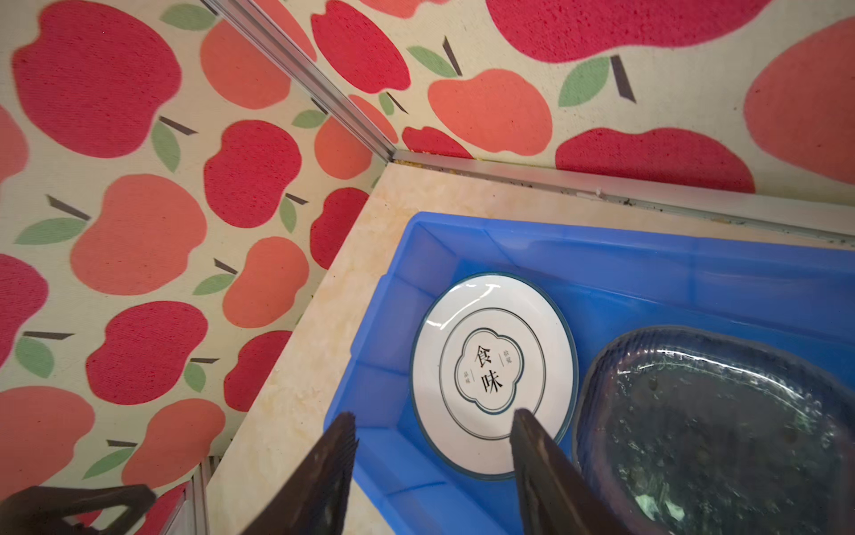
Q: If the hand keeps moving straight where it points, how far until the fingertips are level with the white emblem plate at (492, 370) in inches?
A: About 6.1 in.
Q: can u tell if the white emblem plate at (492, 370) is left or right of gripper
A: It's right for the white emblem plate at (492, 370).
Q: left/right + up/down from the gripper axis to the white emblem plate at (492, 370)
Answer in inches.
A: It's 2.5 in right and 5.6 in down.
